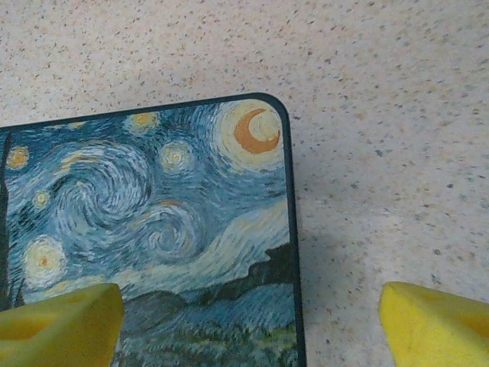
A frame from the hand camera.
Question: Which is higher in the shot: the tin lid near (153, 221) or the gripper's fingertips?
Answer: In the shot, the tin lid near (153, 221) appears higher than the gripper's fingertips.

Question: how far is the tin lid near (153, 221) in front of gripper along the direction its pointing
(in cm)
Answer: Close to 3.8 centimetres.

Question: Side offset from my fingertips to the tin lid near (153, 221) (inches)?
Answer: That's 1.6 inches to the left.

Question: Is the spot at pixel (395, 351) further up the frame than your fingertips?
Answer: No.

